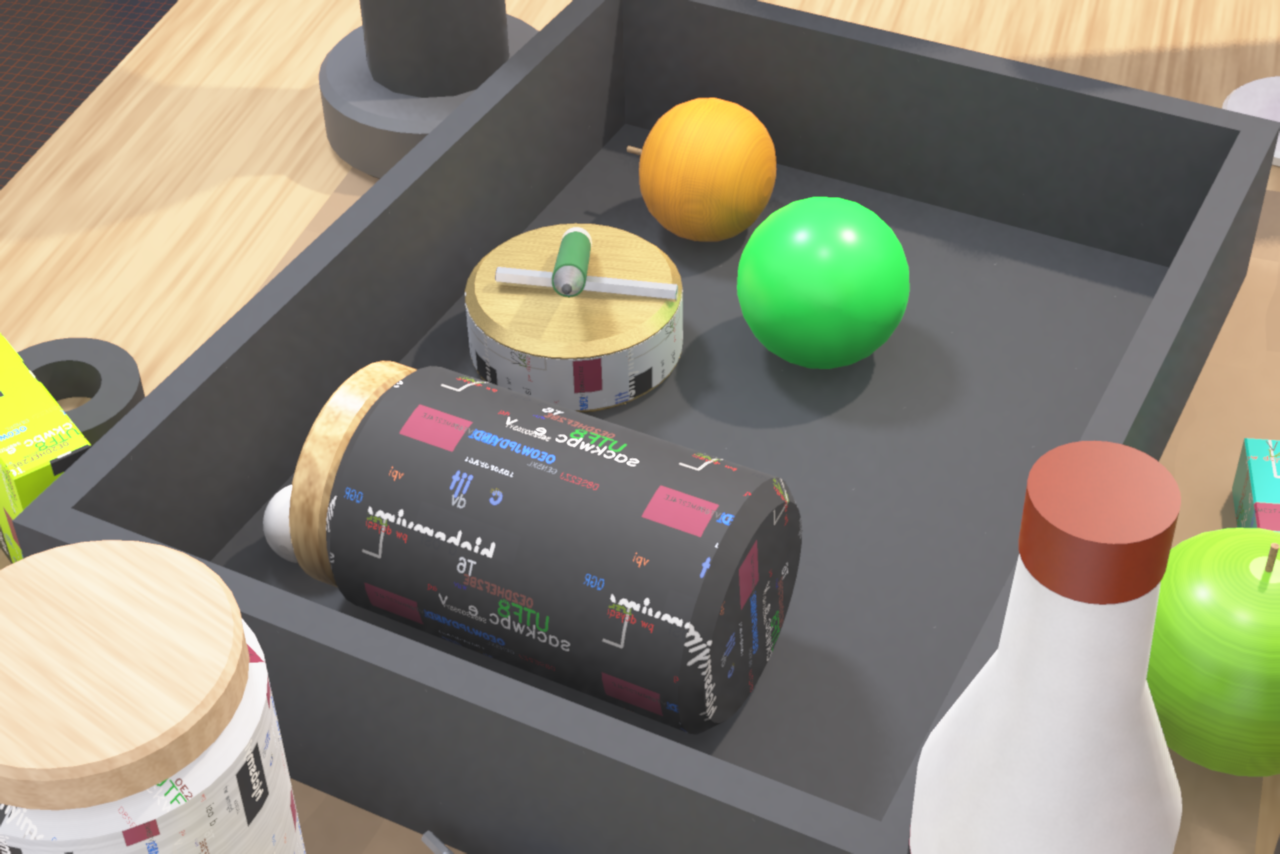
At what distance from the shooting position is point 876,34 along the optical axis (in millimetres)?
833

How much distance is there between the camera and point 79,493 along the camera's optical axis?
0.63m

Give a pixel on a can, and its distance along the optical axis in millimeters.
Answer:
(578, 332), 743 millimeters

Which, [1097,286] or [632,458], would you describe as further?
[1097,286]

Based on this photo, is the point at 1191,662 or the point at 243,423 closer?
the point at 1191,662

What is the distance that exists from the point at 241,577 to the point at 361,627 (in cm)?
4.4

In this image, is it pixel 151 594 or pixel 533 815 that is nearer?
pixel 151 594

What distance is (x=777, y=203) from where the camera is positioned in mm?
866

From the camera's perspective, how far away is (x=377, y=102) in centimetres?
87.4

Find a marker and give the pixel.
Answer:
(572, 263)

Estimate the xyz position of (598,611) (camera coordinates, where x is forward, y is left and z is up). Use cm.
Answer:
(59.6, 1.3, -5.6)

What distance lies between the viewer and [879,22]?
99.2 cm

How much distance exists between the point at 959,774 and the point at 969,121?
0.45 meters

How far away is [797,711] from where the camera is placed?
646 mm

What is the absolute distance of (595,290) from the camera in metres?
0.76

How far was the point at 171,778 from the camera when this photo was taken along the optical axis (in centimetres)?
47.5

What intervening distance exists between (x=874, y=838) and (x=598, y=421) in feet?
0.59

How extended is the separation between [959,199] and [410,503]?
33.9 centimetres

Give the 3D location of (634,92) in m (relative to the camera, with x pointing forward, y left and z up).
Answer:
(0.903, 0.003, 0.154)
